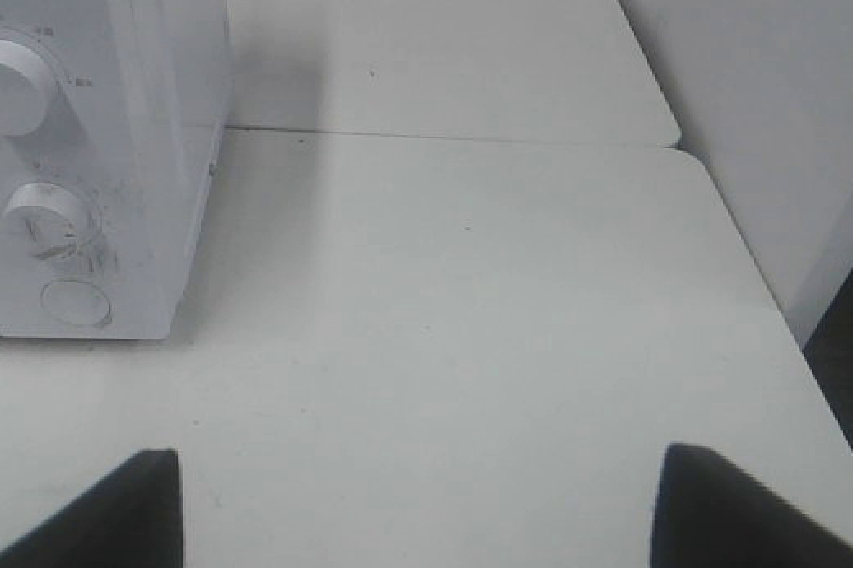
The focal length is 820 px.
Rotate this image 180 degrees: would the round button at pixel (78, 303) then appear lower than the round control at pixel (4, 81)?
Answer: No.
After turning this image 90 degrees to the left, is the round control in the bottom or top half?
Answer: Bottom.
Stitching this image onto the right end of a panorama, would the round button at pixel (78, 303) sit nearer the stitch line than the far edge?
Answer: Yes.
Which is safer from a crop that removes the bottom part of the photo, the round control or the round button at pixel (78, 303)?
Answer: The round control.
